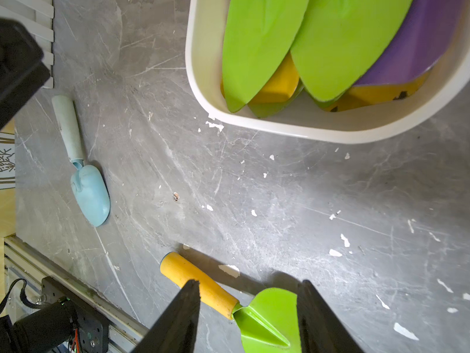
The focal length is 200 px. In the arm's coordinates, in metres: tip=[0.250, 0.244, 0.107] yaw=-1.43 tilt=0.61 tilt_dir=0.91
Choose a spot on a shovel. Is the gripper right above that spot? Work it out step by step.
Shovel: at (87, 181)
Where the gripper would land: (292, 231)
Error right in the image: about -0.302 m
Error up in the image: about 0.034 m
Image right, in the arm's axes = (cos(yaw), sin(yaw)) = (cos(-1.43), sin(-1.43)) = (0.140, -0.990)
Image up, in the arm's axes = (-sin(yaw), cos(yaw)) = (0.990, 0.140)
Move = error right * image right + error up * image up = -0.302 * (0.140, -0.990) + 0.034 * (0.990, 0.140) = (-0.009, 0.304) m
New position = tip + move = (0.250, 0.244) + (-0.009, 0.304) = (0.241, 0.548) m
Distance to move = sqrt((-0.009)^2 + 0.304^2) = 0.304 m
Lined up (within 0.02 m)? 0.304 >= 0.02, so no
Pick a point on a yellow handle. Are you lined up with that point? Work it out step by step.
Yellow handle: at (177, 267)
Where the gripper would land: (292, 231)
Error right in the image: about -0.121 m
Error up in the image: about -0.048 m
Image right, in the arm's axes = (cos(yaw), sin(yaw)) = (cos(-1.43), sin(-1.43)) = (0.140, -0.990)
Image up, in the arm's axes = (-sin(yaw), cos(yaw)) = (0.990, 0.140)
Move = error right * image right + error up * image up = -0.121 * (0.140, -0.990) + (-0.048) * (0.990, 0.140) = (-0.064, 0.113) m
New position = tip + move = (0.250, 0.244) + (-0.064, 0.113) = (0.186, 0.357) m
Distance to move = sqrt((-0.064)^2 + 0.113^2) = 0.130 m
Lined up (within 0.02 m)? 0.130 >= 0.02, so no
